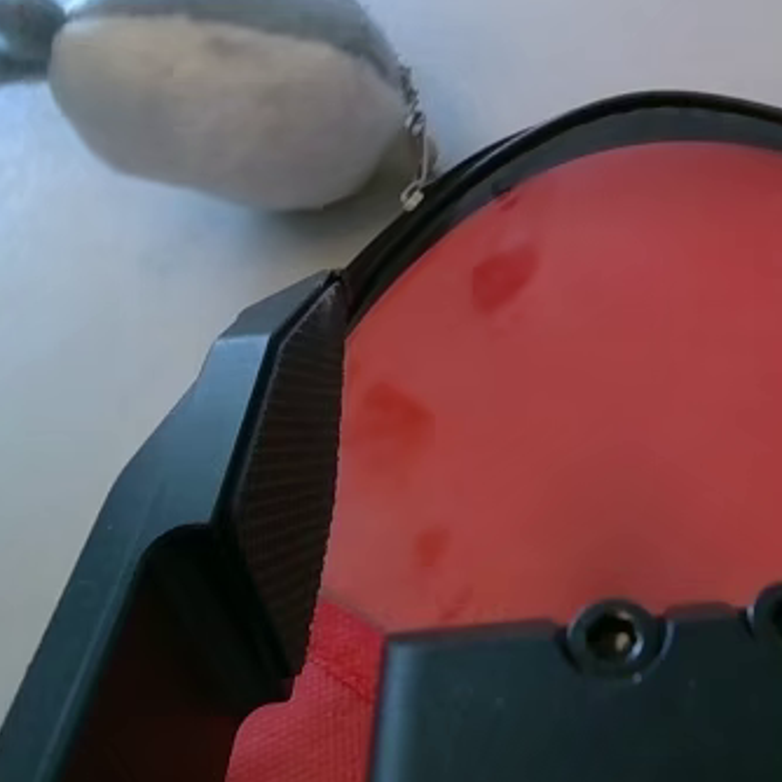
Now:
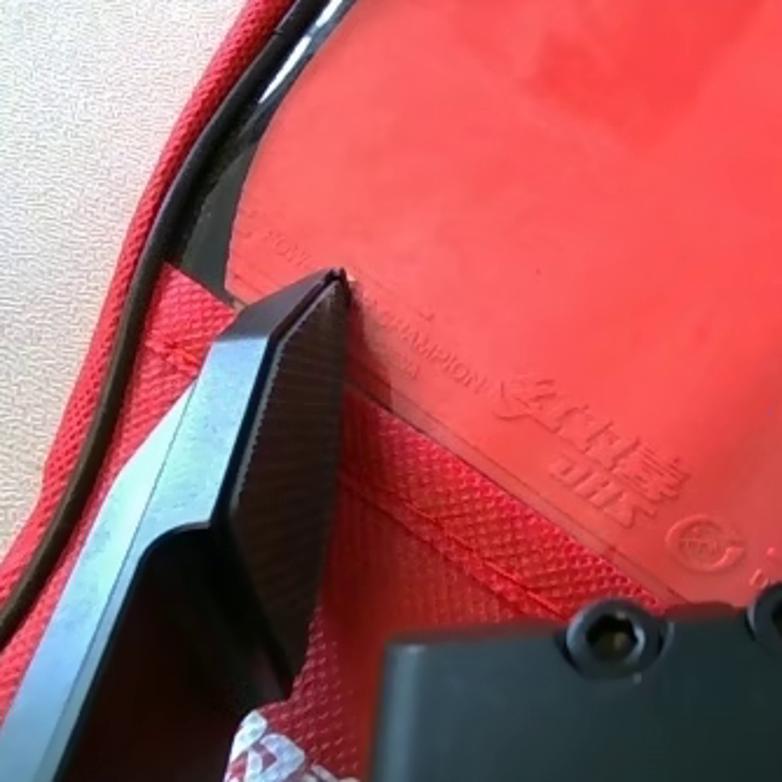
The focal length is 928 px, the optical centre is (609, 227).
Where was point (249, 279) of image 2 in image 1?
hidden
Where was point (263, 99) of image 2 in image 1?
hidden
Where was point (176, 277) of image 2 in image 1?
hidden
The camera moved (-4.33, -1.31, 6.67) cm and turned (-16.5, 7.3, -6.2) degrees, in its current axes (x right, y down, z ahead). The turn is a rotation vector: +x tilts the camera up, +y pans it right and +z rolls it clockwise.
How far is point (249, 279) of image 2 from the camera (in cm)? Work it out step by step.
In image 1: hidden, so can't triangulate
Depth by eye ≈ 13.1 cm
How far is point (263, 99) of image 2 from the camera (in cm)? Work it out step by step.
In image 1: hidden, so can't triangulate
Depth by eye ≈ 14.1 cm
